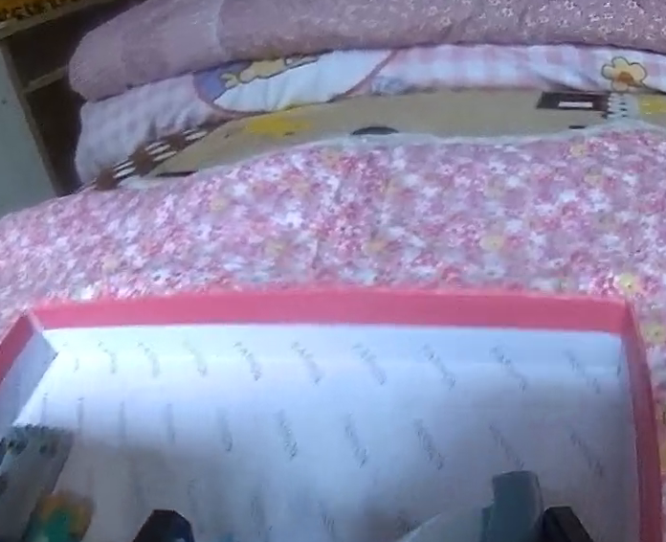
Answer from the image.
**Question:** What distance separates the spot at pixel column 412, row 214 from the camera? Measure in meters.
**Answer:** ~0.371 m.

**Question:** distance camera the spot at pixel column 403, row 312
Measure in meters.
**Answer:** ~0.216 m.

**Question:** Could you estimate how far the spot at pixel column 218, row 108 is from the camera? Measure in meters.
**Answer:** ~0.753 m.

**Question:** which of the spot at pixel column 272, row 392 and the spot at pixel column 620, row 444 does the camera see from farther away
**Answer:** The spot at pixel column 272, row 392.

**Question:** The spot at pixel column 194, row 209 — depth? Measure in meters.
**Answer:** ~0.430 m.

**Question:** I need the actual distance from the spot at pixel column 629, row 15 to the spot at pixel column 412, row 214, not the on-screen one. Measure in meters.
**Answer:** ~0.400 m.

**Question:** From where this photo was taken, how far away is the spot at pixel column 629, row 15? Measure in meters.
**Answer:** ~0.540 m.

